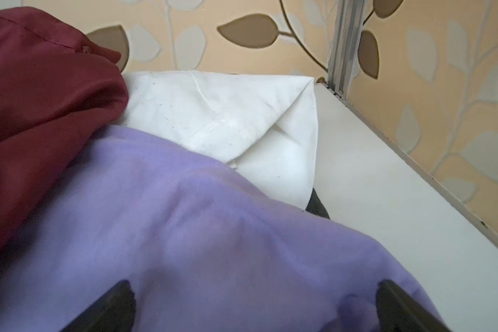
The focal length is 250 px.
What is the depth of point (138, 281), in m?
0.104
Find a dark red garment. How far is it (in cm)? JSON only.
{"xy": [17, 87], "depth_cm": 14.6}
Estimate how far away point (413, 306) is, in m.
0.077
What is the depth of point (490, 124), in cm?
26.9
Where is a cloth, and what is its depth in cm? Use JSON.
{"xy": [243, 119], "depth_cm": 17.5}
